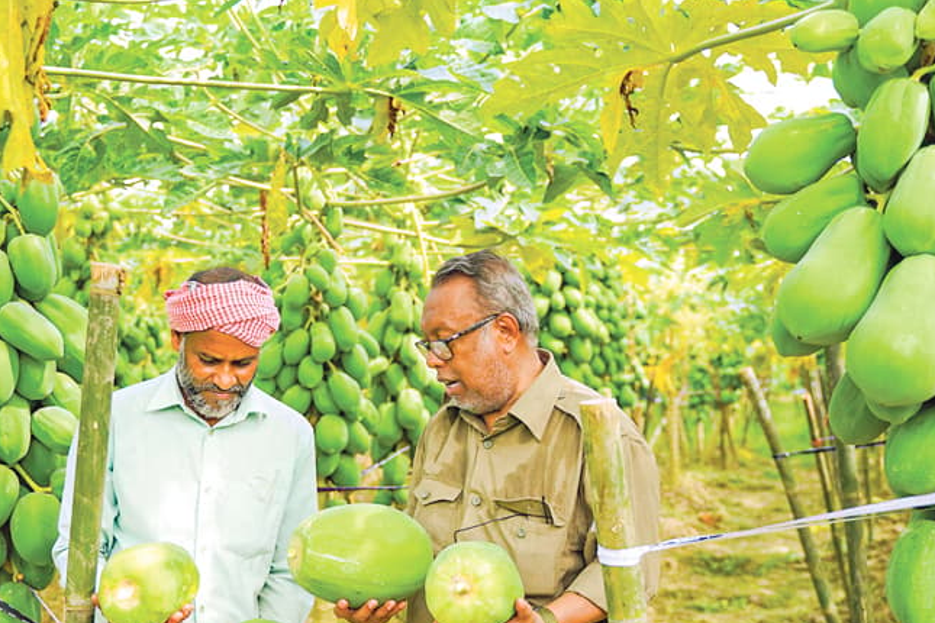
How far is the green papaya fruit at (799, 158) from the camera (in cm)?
147.3
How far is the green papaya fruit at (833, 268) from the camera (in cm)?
134.0
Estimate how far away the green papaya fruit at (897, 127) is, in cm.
131.5
